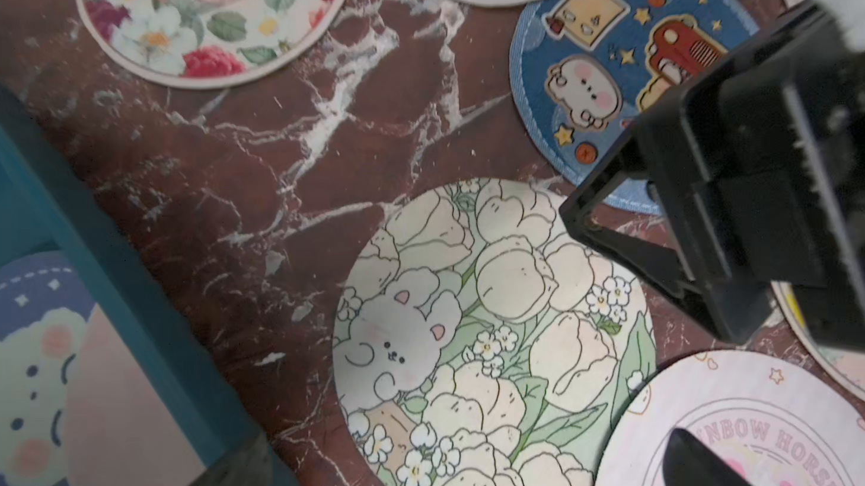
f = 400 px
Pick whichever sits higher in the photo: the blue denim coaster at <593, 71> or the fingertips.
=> The blue denim coaster at <593, 71>.
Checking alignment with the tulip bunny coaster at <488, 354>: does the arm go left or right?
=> Right.
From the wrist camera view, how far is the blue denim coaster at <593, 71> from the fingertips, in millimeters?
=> About 239 millimeters.
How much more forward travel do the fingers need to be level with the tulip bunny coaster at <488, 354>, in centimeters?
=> About 10.6 centimeters.
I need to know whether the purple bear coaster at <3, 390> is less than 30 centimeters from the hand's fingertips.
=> Yes.
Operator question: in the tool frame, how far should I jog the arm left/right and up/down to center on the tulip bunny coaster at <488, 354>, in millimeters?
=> Right by 13 millimeters / down by 76 millimeters.
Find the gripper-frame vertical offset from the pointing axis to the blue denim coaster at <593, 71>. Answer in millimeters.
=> Up by 51 millimeters.
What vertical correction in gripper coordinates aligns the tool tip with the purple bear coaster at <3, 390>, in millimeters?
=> Down by 66 millimeters.
